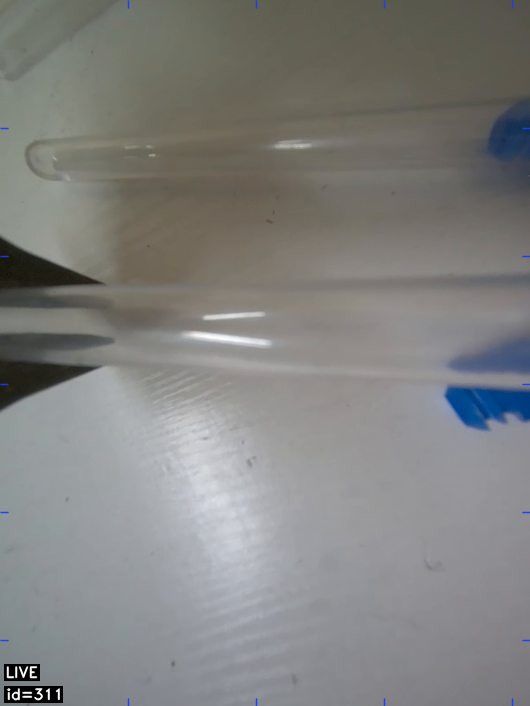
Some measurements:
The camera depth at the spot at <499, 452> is 7.8 centimetres.
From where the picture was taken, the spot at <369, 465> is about 8.5 centimetres away.
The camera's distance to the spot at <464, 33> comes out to 7.5 centimetres.
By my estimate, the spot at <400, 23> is 7.9 centimetres from the camera.
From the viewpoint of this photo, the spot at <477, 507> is 8.0 centimetres away.
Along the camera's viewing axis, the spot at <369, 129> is 8.2 centimetres out.
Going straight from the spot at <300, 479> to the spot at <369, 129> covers 10.6 centimetres.
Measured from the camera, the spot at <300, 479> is 9.0 centimetres away.
